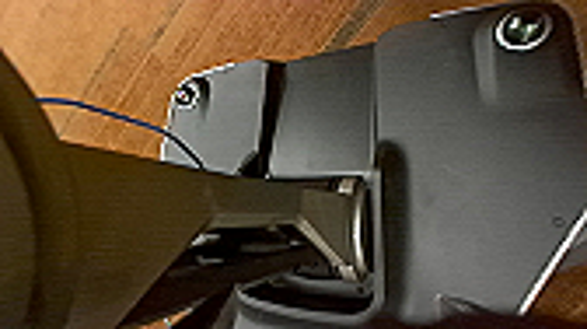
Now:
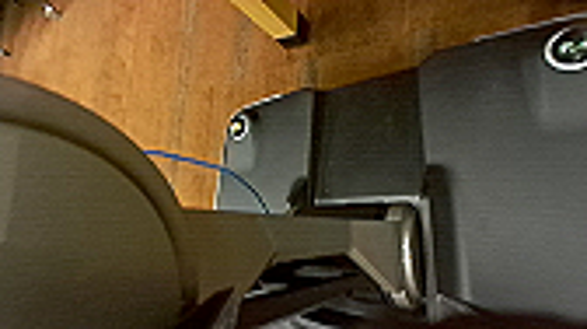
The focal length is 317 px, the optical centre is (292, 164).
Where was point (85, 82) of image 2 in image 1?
[11, 41]
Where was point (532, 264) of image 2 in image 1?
[473, 238]
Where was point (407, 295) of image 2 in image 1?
[354, 269]
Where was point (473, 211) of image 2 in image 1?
[421, 187]
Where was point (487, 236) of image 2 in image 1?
[433, 211]
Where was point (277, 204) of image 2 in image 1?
hidden
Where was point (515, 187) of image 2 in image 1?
[461, 164]
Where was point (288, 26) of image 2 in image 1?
out of view
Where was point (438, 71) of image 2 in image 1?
[395, 46]
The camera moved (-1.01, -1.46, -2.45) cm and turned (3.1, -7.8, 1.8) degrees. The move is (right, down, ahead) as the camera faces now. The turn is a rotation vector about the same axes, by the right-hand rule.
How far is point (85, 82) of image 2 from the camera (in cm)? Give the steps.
Match in image 1: (11, 41)
Lens distortion: small
Without the rotation = (11, 41) rotated by (-3.1, 7.8, -1.8) degrees = (81, 79)
Shift in x = 81 − 85 = -4 px, too small to triangulate
Estimated depth ≈ 191.4 cm
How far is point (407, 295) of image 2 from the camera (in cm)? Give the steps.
Match in image 1: (354, 269)
Lens distortion: small
Without the rotation = (354, 269) rotated by (-3.1, 7.8, -1.8) degrees = (406, 290)
Shift in y = 290 − 295 = -5 px, too small to triangulate
Estimated depth ≈ 34.1 cm
